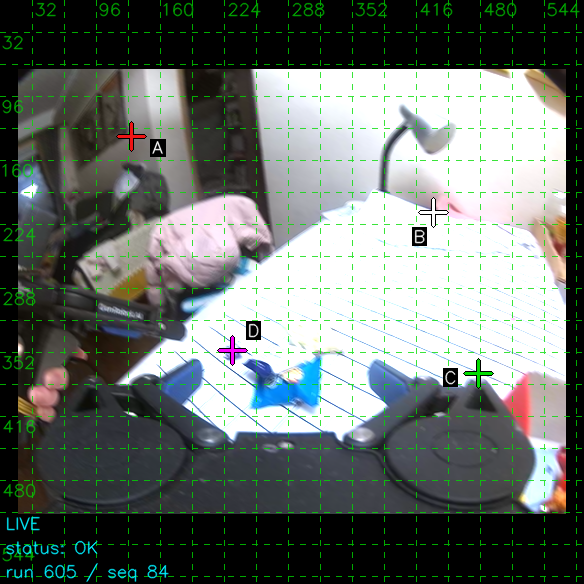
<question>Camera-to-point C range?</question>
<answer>About 0.293 m.</answer>
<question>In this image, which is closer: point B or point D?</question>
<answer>Point D.</answer>
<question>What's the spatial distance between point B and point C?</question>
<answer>About 0.630 m.</answer>
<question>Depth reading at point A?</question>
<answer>About 1.518 m.</answer>
